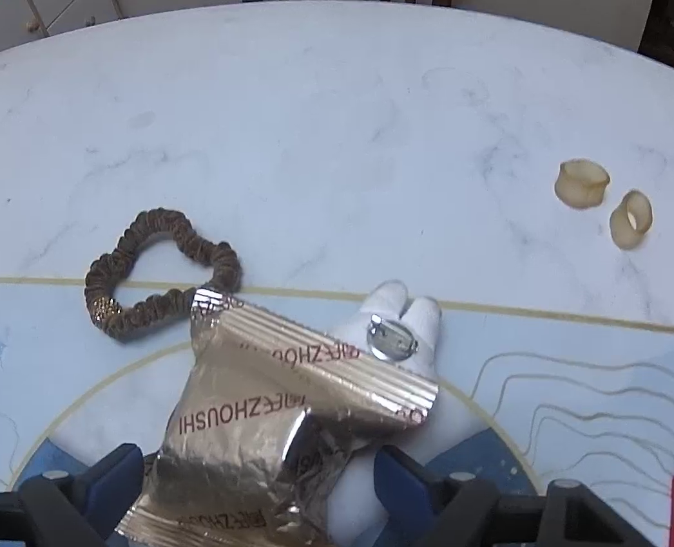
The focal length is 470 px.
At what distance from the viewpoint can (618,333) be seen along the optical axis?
7.94 inches

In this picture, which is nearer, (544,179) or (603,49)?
(544,179)

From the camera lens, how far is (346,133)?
0.28m

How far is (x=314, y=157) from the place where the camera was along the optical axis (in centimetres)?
26.5

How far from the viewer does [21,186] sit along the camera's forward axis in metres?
0.27

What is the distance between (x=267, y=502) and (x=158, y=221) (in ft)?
0.50

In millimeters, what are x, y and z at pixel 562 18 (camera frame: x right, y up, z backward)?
(556, 619, -940)

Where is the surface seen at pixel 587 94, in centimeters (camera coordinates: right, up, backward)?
(18.9, 13.7, -30.6)

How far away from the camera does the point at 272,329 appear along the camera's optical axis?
0.15m

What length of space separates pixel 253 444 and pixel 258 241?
0.407 feet

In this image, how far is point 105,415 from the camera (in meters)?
0.18

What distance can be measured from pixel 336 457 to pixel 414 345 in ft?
0.17

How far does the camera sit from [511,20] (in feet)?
1.19

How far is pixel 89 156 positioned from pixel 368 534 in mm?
277

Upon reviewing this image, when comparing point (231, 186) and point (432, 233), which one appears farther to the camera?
point (231, 186)

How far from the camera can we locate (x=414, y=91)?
29.9 centimetres

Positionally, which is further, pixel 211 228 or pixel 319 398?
pixel 211 228
